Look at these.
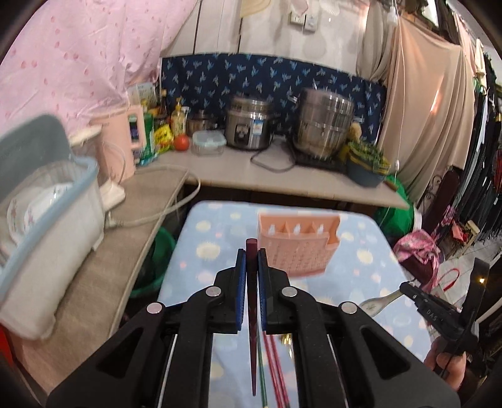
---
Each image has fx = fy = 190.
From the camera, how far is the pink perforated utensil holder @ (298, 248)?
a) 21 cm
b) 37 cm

b

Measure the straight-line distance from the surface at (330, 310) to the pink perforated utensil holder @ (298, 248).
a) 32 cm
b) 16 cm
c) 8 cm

a

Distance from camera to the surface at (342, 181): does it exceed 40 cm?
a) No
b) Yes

b

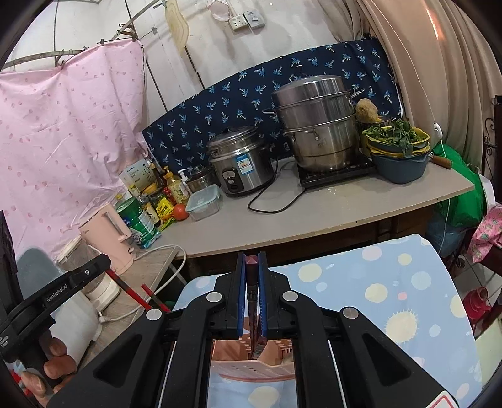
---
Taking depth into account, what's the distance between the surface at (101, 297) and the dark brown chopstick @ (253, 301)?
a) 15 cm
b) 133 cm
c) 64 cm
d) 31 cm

c

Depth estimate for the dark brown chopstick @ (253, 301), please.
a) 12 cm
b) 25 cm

a

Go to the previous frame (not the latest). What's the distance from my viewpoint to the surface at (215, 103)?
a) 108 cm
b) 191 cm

a

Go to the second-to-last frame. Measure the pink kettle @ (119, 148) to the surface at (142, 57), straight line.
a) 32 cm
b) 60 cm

b

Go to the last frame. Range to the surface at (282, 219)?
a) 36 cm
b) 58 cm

b

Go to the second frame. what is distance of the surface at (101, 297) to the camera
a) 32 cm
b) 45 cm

b

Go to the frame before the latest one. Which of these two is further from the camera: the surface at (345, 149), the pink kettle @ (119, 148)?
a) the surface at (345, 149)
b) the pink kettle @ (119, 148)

a

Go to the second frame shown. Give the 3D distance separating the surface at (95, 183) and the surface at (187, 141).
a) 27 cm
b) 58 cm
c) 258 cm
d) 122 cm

b

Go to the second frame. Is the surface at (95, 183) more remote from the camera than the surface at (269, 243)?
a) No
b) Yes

b

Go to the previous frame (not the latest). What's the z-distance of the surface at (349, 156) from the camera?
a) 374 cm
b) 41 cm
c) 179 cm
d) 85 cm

d

